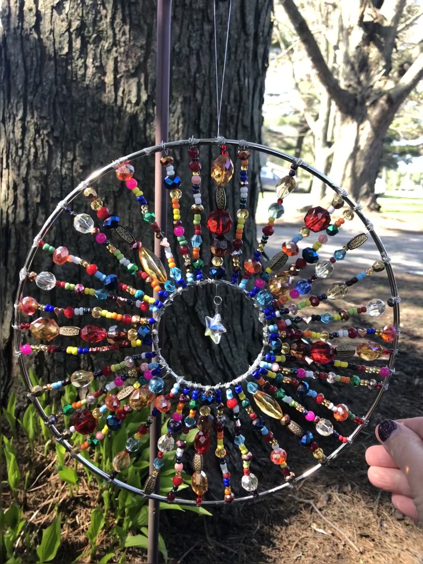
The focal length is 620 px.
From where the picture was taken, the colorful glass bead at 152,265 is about 17.5 inches away.
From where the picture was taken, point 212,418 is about 18.5 inches away.
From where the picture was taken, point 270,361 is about 17.8 inches away.
